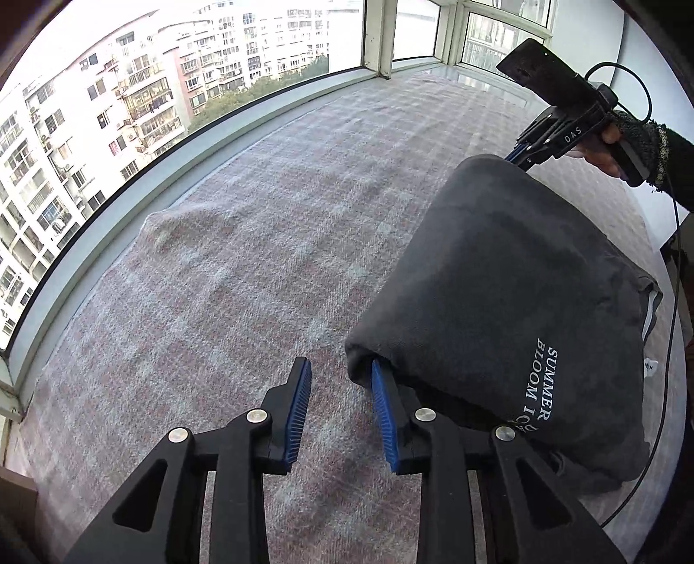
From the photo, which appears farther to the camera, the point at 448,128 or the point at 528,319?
the point at 448,128

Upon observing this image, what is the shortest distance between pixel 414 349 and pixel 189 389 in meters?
0.122

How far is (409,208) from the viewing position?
206mm

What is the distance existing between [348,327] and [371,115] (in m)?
0.321

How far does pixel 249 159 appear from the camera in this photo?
249 mm

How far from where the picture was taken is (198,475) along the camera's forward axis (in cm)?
5.7

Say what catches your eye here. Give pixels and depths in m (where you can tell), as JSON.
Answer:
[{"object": "black cable", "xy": [669, 347]}, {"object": "dark grey garment", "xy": [499, 282]}, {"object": "window sill", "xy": [130, 208]}, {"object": "pink-grey plaid blanket", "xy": [260, 260], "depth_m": 0.175}]

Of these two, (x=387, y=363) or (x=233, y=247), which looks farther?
(x=233, y=247)

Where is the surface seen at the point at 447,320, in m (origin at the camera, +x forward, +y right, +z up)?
(0.118, 0.048, -0.013)

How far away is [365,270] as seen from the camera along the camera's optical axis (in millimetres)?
173

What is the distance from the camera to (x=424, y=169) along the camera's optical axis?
0.243 m

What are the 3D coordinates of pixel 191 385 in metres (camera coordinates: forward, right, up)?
(0.127, -0.087, -0.052)

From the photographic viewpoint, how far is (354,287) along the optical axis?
0.165 m

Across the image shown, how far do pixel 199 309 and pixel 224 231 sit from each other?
0.068 metres

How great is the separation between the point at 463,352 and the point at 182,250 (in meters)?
0.202

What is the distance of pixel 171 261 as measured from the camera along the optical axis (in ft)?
0.569

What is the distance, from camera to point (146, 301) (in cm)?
15.4

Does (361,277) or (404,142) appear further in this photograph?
(404,142)
